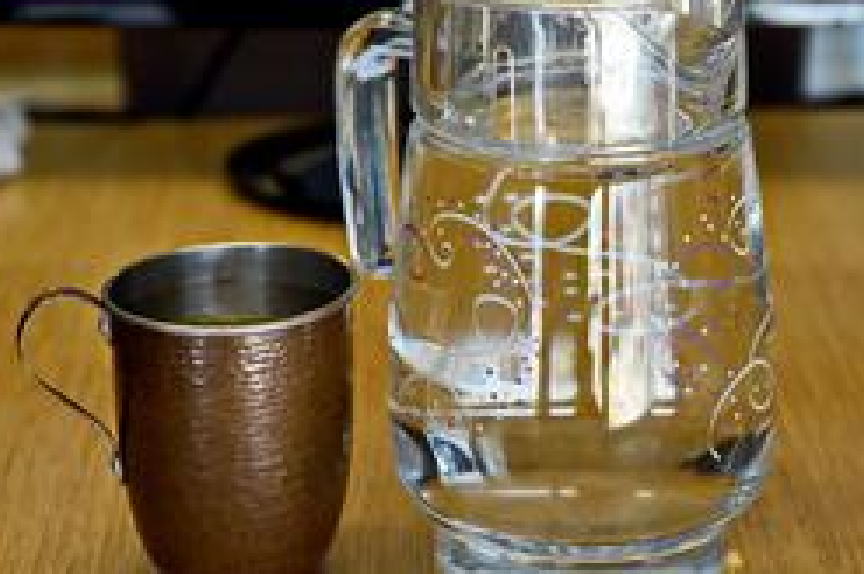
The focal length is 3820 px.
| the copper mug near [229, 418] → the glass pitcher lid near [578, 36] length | 0.157 m |
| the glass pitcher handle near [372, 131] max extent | 0.085 m |
